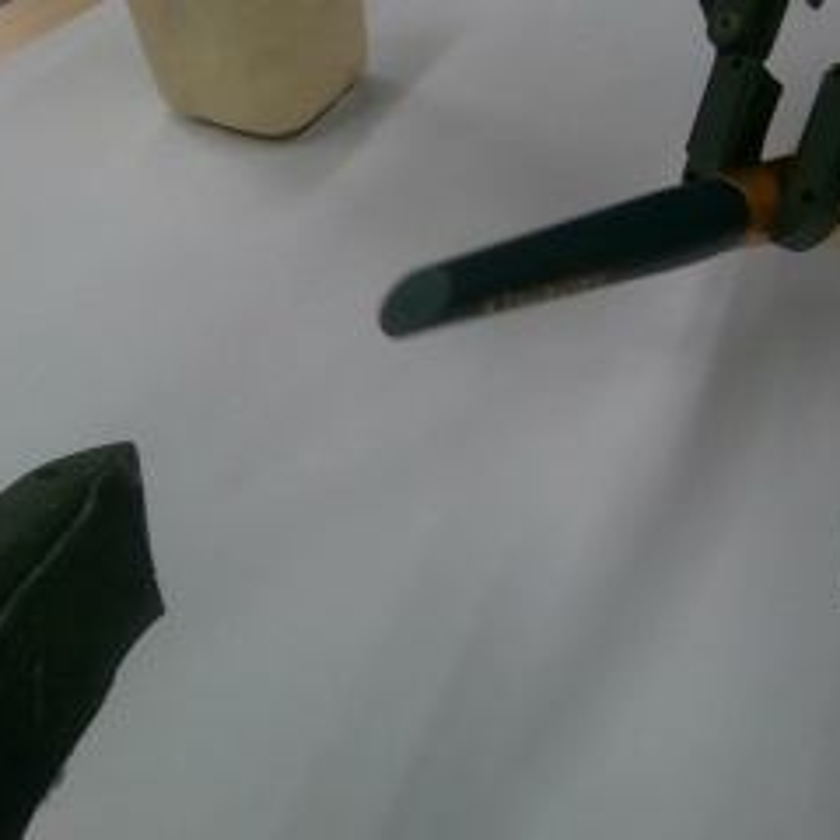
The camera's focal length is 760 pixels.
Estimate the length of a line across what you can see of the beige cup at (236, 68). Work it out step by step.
Actual span: about 9.4 cm
Edge pixels: (152, 68), (362, 68)
Span in pixels = 362 - 152 = 210 px
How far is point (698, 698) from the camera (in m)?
0.184
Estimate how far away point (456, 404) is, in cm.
24.3
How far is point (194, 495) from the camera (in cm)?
22.5
